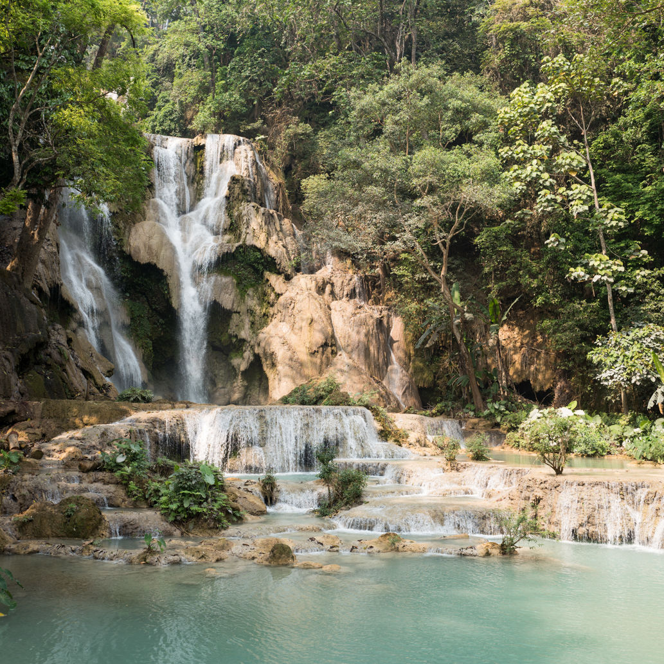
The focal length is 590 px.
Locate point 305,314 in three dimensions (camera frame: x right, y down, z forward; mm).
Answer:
(-982, -671, 21875)

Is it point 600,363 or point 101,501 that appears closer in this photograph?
point 101,501

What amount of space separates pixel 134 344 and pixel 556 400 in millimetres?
15481

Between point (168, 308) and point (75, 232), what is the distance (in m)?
4.31

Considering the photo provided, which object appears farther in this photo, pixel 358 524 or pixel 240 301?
pixel 240 301

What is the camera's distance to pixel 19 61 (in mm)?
14258

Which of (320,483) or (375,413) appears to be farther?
(375,413)

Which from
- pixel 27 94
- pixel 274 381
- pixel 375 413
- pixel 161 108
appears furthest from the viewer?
pixel 161 108

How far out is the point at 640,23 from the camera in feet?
49.6

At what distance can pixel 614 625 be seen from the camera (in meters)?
5.55

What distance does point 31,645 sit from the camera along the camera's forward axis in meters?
4.83

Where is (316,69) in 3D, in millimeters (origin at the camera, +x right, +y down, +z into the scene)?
(-761, -12971, 28953)

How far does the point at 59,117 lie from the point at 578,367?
1744 centimetres

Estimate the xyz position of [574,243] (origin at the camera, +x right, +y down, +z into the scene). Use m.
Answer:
(8.50, -3.09, 20.59)

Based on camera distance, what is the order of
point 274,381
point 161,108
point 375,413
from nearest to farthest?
point 375,413 < point 274,381 < point 161,108

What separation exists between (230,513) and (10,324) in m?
8.11

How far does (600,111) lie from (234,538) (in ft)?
71.6

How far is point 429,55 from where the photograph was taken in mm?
29844

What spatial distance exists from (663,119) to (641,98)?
2571 millimetres

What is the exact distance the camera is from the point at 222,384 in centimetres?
2286

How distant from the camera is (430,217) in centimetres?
2130

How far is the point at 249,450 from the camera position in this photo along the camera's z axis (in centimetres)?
1471

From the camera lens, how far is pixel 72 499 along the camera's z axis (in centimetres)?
873
